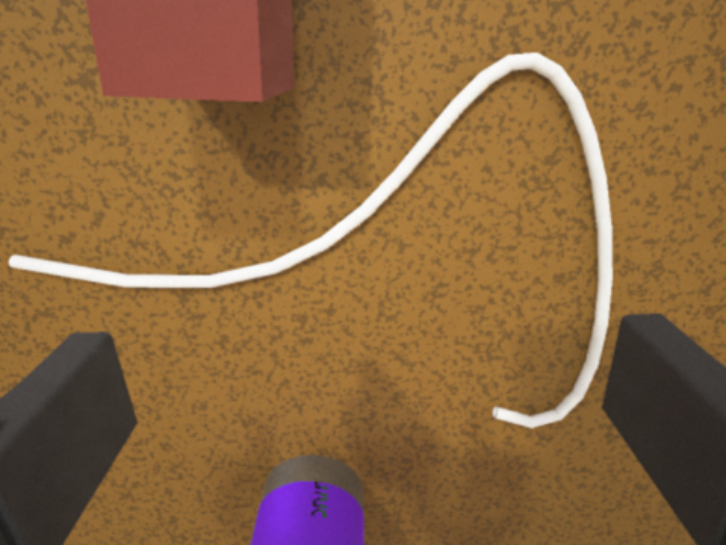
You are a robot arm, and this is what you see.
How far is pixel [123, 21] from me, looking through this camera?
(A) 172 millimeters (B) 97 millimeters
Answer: B
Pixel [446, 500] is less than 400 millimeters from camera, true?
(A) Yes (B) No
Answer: A
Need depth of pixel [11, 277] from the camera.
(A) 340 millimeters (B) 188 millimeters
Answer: B
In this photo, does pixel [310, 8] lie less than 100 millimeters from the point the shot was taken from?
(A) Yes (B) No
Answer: B
